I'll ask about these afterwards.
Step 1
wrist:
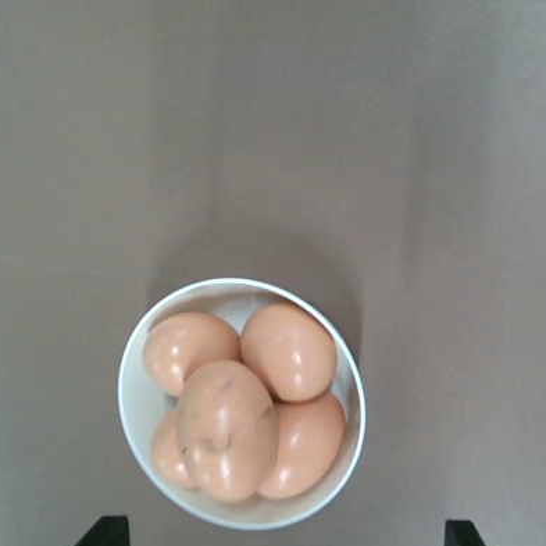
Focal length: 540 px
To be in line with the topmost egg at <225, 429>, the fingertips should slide 27 mm to the left.
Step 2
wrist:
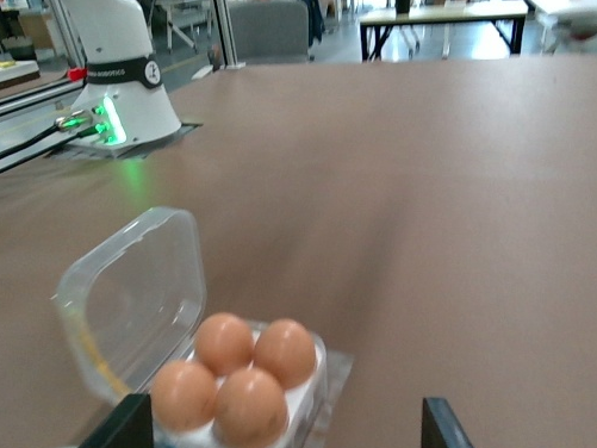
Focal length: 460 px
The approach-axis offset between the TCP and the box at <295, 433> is 92 mm.
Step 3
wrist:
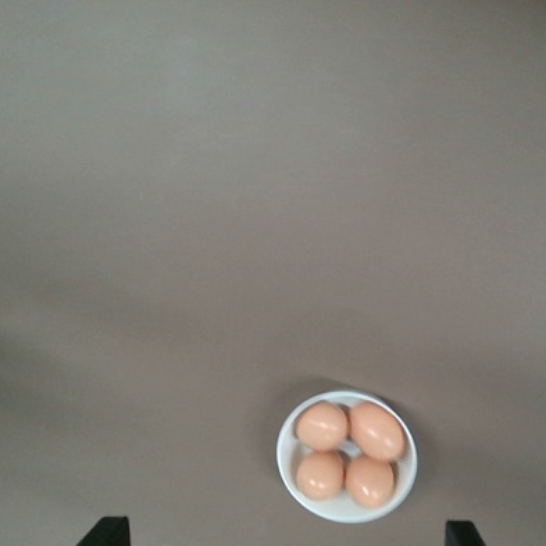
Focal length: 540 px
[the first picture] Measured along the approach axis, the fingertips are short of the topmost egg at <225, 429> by 44 mm.
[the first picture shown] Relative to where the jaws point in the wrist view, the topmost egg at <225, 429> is 19 mm up.
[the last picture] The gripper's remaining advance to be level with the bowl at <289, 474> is 292 mm.
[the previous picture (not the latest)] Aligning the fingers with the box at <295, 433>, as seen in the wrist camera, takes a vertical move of 63 mm down.
